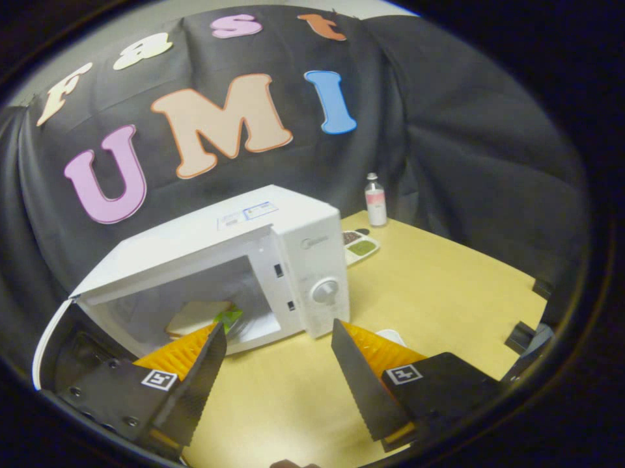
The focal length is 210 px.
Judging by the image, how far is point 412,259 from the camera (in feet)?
1.600

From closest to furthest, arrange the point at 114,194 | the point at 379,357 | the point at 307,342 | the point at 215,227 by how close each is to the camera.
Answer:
the point at 379,357
the point at 215,227
the point at 307,342
the point at 114,194

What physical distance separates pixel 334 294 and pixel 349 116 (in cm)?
69.3

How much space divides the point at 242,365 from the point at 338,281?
244mm

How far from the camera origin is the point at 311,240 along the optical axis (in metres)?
0.244

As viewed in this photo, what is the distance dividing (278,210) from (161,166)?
0.429 metres

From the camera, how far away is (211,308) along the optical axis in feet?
1.079

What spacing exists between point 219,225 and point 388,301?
1.166ft

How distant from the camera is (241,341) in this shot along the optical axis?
0.299 metres

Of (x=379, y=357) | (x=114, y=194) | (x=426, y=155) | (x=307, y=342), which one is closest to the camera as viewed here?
(x=379, y=357)

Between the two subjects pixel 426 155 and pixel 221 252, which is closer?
pixel 221 252

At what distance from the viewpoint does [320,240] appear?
25.0cm

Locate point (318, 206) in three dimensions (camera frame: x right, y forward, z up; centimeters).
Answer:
(0.8, 27.0, 4.1)

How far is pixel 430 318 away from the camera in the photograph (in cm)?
31.6

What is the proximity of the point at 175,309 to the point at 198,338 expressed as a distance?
0.397 m

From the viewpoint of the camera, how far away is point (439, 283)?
15.22 inches

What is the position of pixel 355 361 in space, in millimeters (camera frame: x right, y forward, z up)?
(28, 94, -79)

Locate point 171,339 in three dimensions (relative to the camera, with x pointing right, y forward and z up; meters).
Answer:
(-0.265, 0.286, -0.239)

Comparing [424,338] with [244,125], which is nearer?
[424,338]

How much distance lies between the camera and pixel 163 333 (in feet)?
0.978

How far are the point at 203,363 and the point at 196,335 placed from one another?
0.105 feet

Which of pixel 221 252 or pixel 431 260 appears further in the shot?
pixel 431 260

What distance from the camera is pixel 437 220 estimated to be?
0.895 metres
